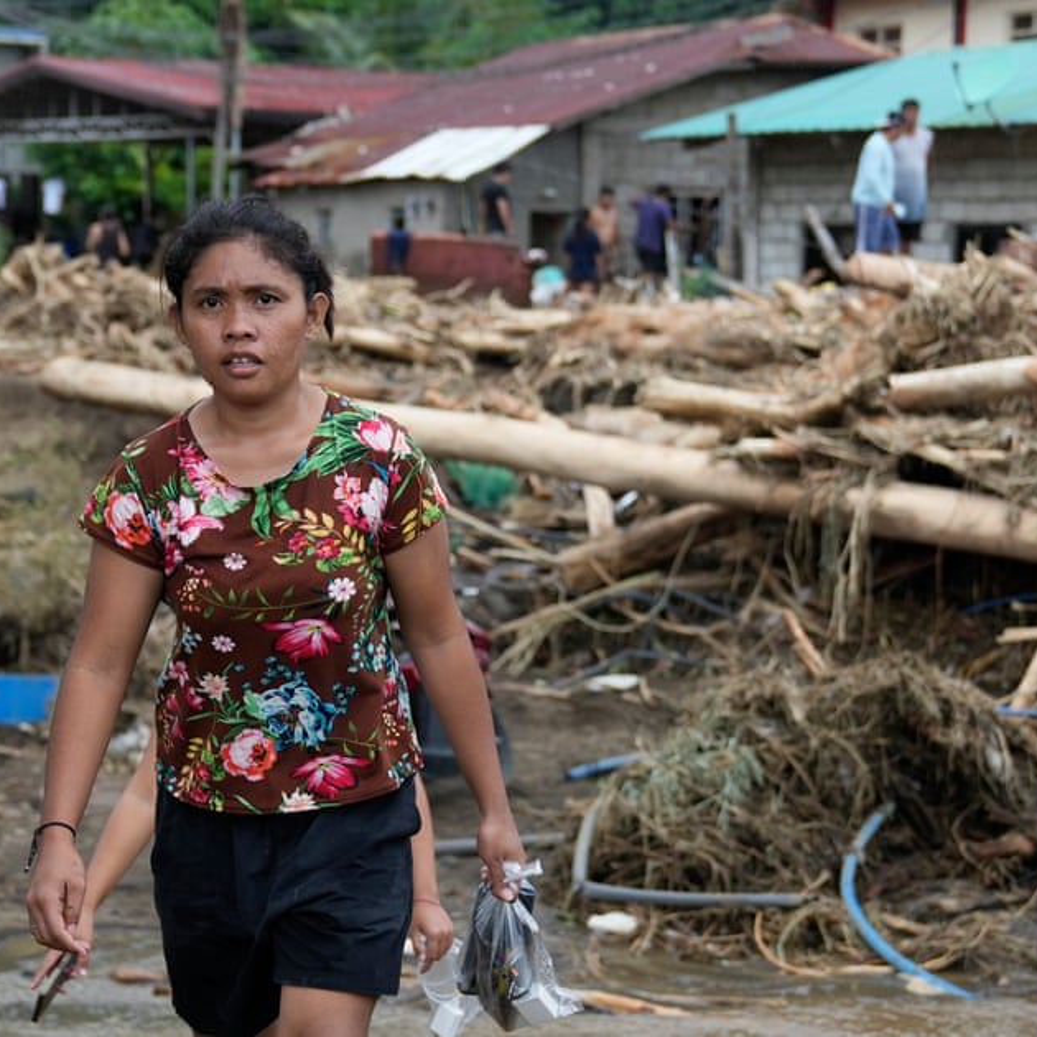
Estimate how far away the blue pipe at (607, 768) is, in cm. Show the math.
Edges: (563, 777), (639, 758)
Real size ~ 27.3 cm
Apparent size = sqrt((639 - 563)**2 + (777 - 758)**2) = 78 px
Focal length ~ 2160 px
Depth = focal length * real size / apparent size = 2160 * 27.3 / 78 = 756.0 cm
